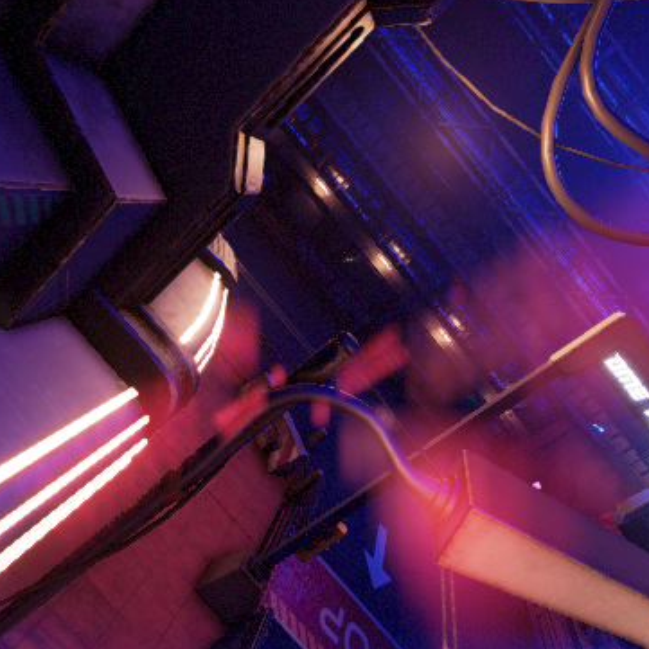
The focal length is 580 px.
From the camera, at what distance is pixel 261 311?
20.4 m

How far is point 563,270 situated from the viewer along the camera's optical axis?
2830 cm

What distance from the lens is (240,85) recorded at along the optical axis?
93.6 inches

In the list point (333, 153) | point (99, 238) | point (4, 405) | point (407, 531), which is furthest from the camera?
point (333, 153)

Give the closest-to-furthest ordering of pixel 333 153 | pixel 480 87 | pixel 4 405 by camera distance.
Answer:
pixel 4 405 < pixel 333 153 < pixel 480 87

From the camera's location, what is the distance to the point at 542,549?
1522mm

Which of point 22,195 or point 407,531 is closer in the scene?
point 22,195

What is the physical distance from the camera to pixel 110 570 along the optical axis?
299 inches

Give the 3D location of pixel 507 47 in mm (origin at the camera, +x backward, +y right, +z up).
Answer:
(-39206, 11398, 17071)

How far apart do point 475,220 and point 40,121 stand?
29476 millimetres

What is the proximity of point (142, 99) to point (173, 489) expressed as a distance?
1.60 m

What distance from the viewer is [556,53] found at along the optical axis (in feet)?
101

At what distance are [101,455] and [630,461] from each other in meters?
33.9

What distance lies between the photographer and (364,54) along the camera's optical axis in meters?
29.6

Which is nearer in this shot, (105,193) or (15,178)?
(15,178)

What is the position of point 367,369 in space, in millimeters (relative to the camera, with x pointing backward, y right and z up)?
(-26669, 1942, -2213)

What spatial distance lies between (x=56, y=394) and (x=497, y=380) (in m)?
31.2

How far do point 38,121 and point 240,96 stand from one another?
76 cm

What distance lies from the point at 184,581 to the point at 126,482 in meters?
1.85

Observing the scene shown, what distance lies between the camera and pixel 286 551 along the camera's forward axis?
851 cm

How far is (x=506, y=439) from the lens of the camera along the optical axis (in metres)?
31.8

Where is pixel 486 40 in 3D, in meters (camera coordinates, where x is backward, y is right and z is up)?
(-39.36, 10.08, 17.60)

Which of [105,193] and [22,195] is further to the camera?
[105,193]
